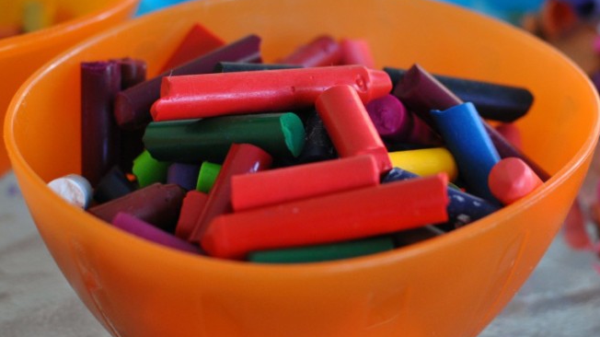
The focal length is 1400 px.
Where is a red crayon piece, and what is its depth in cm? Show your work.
Location: (328, 217)
Opposite edges: (201, 241), (445, 196)
Span in pixels = √((445 - 201)² + (241 - 196)²) = 248 px
Actual span ≈ 4.5 cm
Distance = focal length × actual span / span in pixels = 1400 × 4.5 / 248 = 25.4 cm
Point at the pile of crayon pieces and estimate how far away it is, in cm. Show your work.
Location: (294, 149)
Opposite edges: (83, 145), (547, 176)
Span in pixels = √((547 - 83)² + (176 - 145)²) = 465 px
Actual span ≈ 9.4 cm
Distance = focal length × actual span / span in pixels = 1400 × 9.4 / 465 = 28.3 cm
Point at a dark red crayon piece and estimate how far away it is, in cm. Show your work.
Location: (260, 90)
Opposite edges: (153, 104), (388, 79)
Span in pixels = √((388 - 153)² + (104 - 79)²) = 236 px
Actual span ≈ 4.8 cm
Distance = focal length × actual span / span in pixels = 1400 × 4.8 / 236 = 28.5 cm
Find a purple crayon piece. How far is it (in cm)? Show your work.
Location: (443, 98)
Opposite edges: (399, 79), (548, 176)
Span in pixels = √((548 - 399)² + (176 - 79)²) = 178 px
Actual span ≈ 3.8 cm
Distance = focal length × actual span / span in pixels = 1400 × 3.8 / 178 = 29.9 cm
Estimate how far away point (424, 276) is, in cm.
24.5
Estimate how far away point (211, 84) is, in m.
0.283
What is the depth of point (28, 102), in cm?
28.7
